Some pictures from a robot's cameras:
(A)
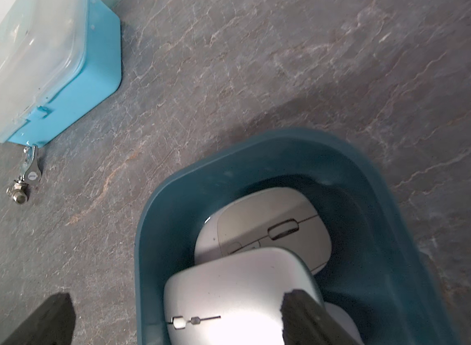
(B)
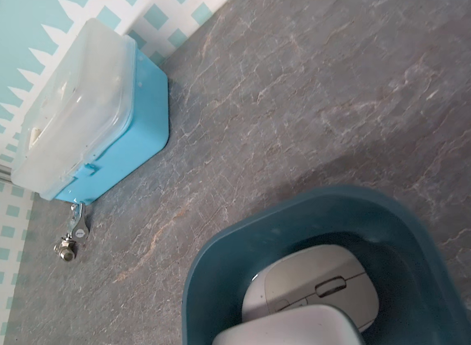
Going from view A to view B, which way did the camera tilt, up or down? up
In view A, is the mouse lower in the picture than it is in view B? no
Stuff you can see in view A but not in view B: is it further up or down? down
